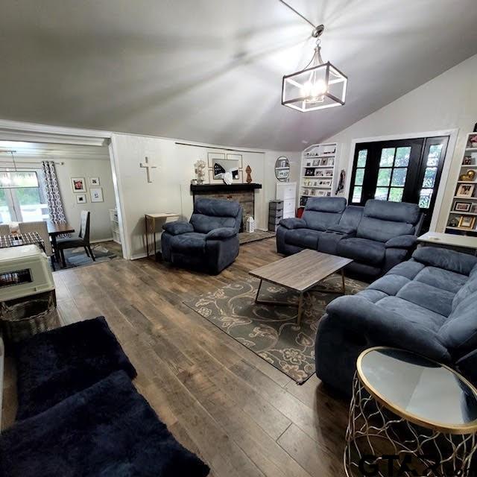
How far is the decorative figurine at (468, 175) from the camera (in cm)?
386.1
